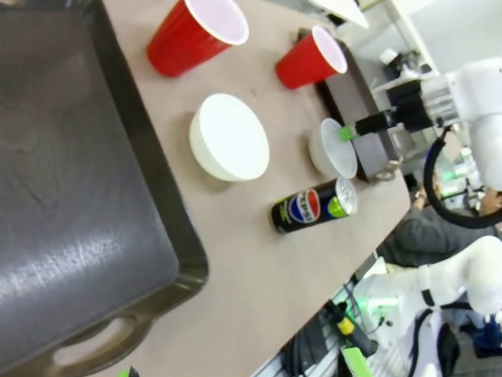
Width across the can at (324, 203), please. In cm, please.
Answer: 4.5
